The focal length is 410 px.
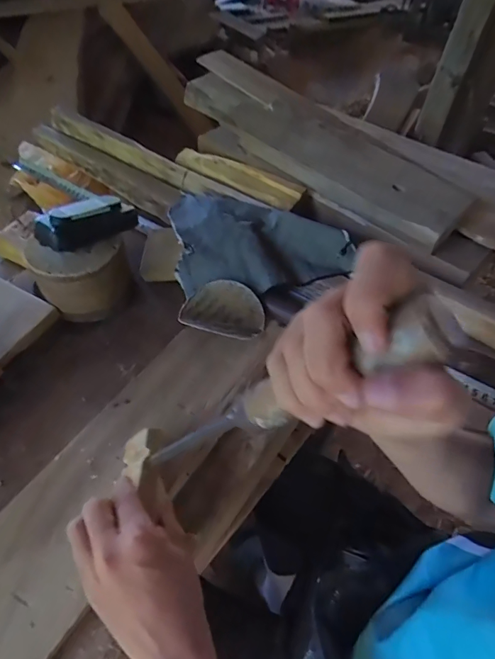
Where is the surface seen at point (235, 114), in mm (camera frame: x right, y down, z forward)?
(-18, -325, 613)

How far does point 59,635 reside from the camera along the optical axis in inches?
10.95

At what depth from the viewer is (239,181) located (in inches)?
22.46

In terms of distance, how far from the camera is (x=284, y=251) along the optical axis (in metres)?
0.497

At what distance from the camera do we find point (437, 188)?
518mm

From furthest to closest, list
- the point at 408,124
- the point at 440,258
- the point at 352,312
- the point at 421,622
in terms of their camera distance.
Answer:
the point at 408,124, the point at 440,258, the point at 421,622, the point at 352,312

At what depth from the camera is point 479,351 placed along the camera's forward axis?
42.4 centimetres

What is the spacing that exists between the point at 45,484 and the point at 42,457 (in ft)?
0.107

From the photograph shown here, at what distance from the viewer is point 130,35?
84.08 inches

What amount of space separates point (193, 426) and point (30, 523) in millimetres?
149

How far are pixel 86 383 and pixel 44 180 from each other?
40.2 cm

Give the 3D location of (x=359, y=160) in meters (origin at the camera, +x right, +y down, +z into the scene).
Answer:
(0.146, -0.220, 0.530)

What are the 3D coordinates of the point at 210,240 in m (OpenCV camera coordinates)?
(-0.044, -0.107, 0.488)

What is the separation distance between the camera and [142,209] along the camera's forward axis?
23.31 inches

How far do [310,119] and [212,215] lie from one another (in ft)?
0.774

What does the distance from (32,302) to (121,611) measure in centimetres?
33.7

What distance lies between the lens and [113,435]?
0.366 meters

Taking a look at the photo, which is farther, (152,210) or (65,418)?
(152,210)

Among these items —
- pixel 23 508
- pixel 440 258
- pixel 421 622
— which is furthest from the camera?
pixel 440 258

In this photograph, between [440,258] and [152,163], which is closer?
[440,258]

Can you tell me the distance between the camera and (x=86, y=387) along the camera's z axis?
411 millimetres

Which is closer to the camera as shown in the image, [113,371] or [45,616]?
[45,616]

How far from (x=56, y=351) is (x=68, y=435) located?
104 millimetres
